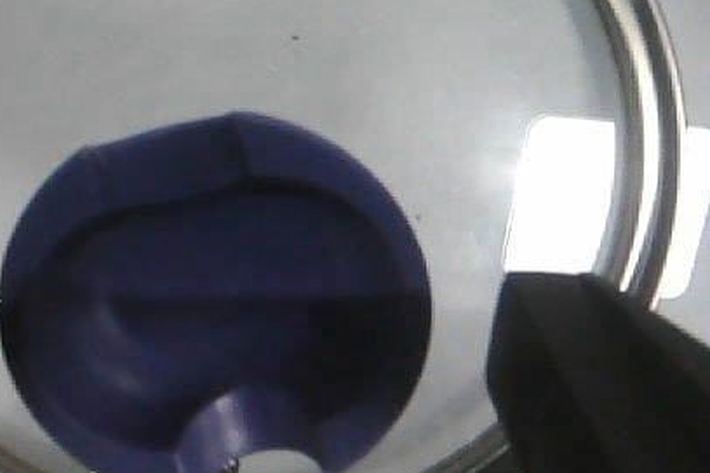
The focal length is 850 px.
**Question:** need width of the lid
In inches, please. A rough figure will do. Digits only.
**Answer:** 2

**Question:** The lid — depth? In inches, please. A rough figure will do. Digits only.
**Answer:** 4

